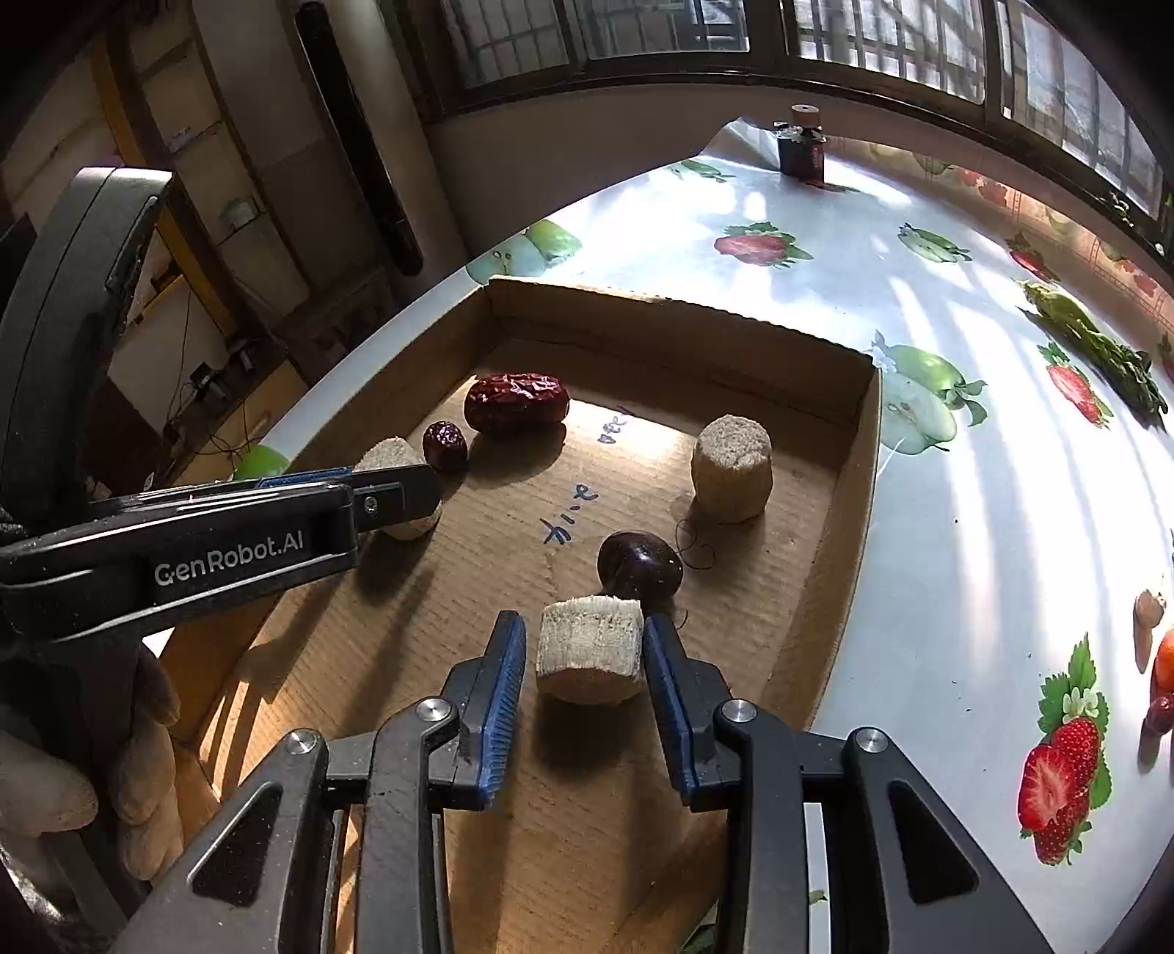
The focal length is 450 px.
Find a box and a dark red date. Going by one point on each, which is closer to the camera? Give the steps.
Box: pixel (585, 856), depth ≈ 10.1 cm
Dark red date: pixel (503, 405), depth ≈ 17.6 cm
Compare the depths: 10.1 < 17.6
Closer to the camera: box
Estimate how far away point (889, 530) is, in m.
0.141
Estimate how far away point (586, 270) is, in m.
0.282
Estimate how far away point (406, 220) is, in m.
1.363
